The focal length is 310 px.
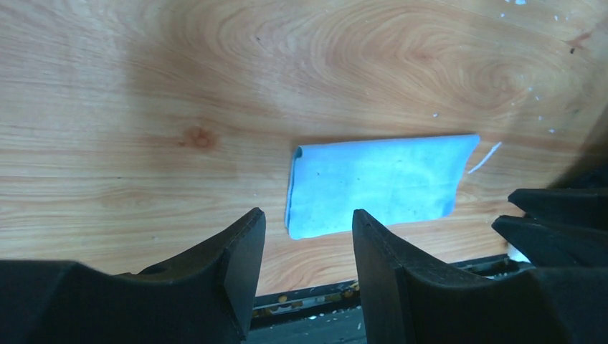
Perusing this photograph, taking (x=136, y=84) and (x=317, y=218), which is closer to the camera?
(x=136, y=84)

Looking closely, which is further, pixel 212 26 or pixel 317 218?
pixel 317 218

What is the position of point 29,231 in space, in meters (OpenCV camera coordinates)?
(-0.126, 0.026, 0.138)

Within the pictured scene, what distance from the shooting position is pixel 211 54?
132 mm

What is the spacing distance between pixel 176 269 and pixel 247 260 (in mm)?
35

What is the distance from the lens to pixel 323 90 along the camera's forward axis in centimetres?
16.0

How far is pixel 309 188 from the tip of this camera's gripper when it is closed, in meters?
0.038

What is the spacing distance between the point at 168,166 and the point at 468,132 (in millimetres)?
194

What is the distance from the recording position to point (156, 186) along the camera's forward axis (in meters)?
0.150

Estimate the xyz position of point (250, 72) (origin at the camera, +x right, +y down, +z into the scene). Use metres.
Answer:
(-0.027, -0.047, 0.142)

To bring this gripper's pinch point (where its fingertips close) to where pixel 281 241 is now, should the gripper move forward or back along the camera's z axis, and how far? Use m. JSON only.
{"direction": "forward", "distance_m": 0.049}

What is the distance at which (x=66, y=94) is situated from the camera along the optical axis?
11.9 centimetres

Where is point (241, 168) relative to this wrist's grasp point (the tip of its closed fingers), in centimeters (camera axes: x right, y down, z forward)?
(-3.5, -2.2, 1.4)

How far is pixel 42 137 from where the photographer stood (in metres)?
0.123

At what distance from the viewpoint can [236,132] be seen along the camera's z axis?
0.502 feet

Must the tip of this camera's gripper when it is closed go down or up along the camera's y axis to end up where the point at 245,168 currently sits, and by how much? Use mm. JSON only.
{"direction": "up", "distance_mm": 22}

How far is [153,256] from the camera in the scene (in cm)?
16.8

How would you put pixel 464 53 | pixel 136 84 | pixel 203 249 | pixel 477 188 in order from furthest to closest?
pixel 477 188
pixel 464 53
pixel 136 84
pixel 203 249

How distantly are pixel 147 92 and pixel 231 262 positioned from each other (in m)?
0.086

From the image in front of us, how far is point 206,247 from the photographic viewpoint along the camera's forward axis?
0.306ft

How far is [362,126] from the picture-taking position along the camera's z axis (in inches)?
7.08

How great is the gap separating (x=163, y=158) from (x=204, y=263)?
0.084 metres

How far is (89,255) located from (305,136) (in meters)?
0.126

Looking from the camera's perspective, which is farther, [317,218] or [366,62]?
[317,218]

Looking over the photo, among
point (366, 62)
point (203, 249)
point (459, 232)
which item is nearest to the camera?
point (203, 249)

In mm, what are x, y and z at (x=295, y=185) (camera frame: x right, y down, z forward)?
(-8, 6, 181)

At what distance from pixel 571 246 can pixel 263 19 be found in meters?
0.207
